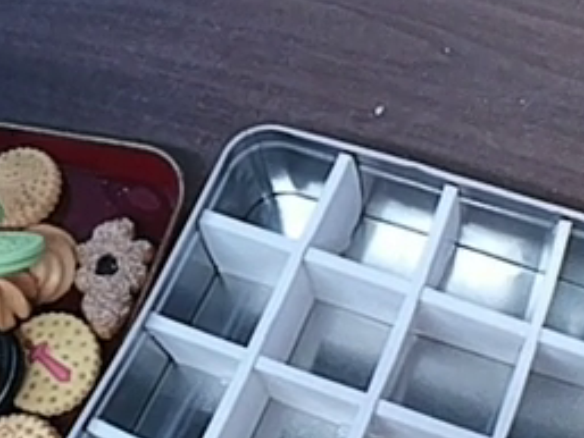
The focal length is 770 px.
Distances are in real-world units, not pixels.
1. How far apart, point to point, are point (278,10) and point (128,268)? Roughly is fine. Don't use digits.
seven inches
2. Depth check: which is nearer the camera, point (244,64) or point (171,162)?
point (171,162)
3. Which is the more faraway one, point (223,28) or point (19,436)?
point (223,28)
4. Is it point (278,10) or point (128,268) that's farther from the camera?
point (278,10)
5. Point (223,309) — depth? Roughly is fine. Don't use digits.
thirteen inches
6. What distance separates point (19,436) from point (223,28)? Roughly is fine. Don't use digits.
ten inches
